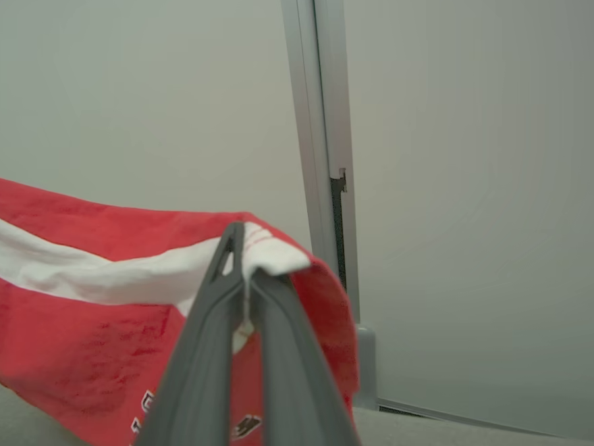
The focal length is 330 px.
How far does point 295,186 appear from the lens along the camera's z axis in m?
0.488

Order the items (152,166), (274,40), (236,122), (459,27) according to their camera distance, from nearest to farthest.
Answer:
1. (459,27)
2. (274,40)
3. (236,122)
4. (152,166)

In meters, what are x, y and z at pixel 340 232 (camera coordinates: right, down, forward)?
(0.064, 0.013, 0.517)

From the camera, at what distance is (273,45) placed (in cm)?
40.8

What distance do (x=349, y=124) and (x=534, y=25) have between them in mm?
202

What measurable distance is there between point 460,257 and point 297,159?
0.256 metres

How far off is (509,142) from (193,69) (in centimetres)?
40.6

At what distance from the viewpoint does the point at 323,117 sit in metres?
0.443

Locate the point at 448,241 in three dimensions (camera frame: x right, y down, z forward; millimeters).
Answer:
(199, 24, 470)

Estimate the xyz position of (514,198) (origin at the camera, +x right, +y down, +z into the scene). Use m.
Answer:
(0.256, -0.030, 0.425)

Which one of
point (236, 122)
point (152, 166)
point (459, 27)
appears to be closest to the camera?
point (459, 27)

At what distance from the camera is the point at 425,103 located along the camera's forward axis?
40.0 centimetres

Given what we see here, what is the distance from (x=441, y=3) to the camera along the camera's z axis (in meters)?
0.353

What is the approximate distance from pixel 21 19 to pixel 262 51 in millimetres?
433

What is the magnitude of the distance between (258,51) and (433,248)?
1.151 ft

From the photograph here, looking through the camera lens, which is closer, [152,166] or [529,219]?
[529,219]

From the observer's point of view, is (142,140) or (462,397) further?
(462,397)

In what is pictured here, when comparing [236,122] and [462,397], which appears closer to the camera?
[236,122]

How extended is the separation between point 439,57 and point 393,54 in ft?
0.160

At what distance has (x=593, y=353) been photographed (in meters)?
0.489

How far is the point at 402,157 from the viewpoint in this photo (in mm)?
435

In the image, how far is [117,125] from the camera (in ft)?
1.694

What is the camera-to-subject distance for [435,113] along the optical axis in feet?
1.324
